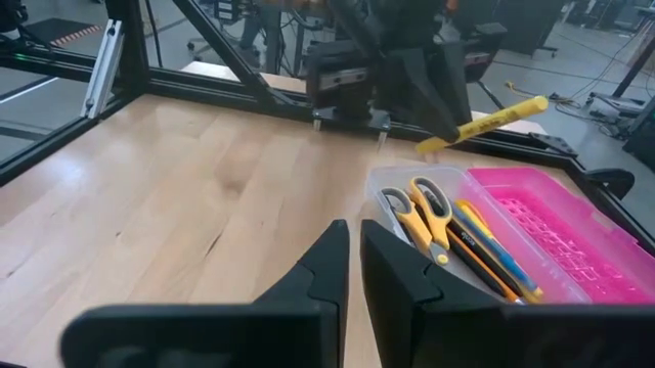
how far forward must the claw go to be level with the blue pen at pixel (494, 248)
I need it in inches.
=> 7.9 in.
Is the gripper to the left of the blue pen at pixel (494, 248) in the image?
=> Yes.
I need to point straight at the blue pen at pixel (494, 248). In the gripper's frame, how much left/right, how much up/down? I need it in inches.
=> 6.4 in right, 5.1 in down.
